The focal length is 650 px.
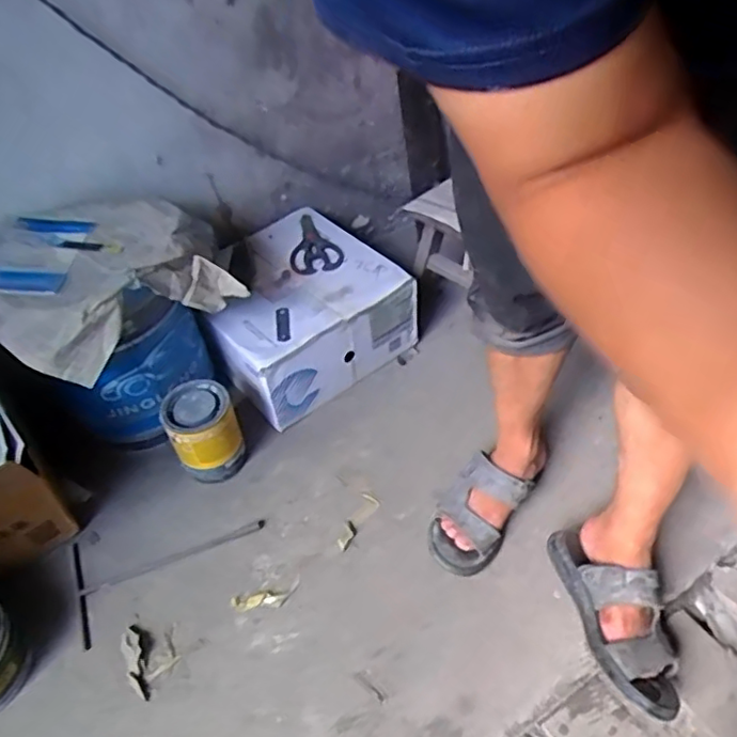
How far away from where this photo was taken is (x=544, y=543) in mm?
959

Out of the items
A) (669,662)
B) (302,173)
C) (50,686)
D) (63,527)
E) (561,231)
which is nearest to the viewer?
(561,231)

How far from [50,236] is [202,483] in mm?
449

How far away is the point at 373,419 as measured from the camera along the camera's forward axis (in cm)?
114.8

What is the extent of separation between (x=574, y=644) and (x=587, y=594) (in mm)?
85

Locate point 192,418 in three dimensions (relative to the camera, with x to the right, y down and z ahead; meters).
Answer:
(-0.272, 0.077, 1.011)

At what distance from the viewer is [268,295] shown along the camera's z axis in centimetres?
116.1

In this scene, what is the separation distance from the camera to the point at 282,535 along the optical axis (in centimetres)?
101.3

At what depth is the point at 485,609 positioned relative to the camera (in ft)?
2.980

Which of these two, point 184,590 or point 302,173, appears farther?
point 302,173

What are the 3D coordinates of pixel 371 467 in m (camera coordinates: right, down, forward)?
(0.004, 0.165, 1.088)

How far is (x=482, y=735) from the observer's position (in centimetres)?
80.3

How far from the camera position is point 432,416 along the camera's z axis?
3.738ft

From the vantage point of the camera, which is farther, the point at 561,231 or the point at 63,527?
the point at 63,527

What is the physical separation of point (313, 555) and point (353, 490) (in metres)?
0.127

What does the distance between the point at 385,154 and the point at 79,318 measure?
0.813 meters

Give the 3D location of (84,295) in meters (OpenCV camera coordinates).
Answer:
(-0.383, -0.099, 0.881)

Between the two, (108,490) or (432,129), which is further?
(432,129)

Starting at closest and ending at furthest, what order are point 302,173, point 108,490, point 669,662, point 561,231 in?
point 561,231 → point 669,662 → point 108,490 → point 302,173

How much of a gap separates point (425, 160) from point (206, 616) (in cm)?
100.8

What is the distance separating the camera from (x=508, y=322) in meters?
0.713

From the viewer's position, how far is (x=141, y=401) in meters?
1.050

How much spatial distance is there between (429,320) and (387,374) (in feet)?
0.524
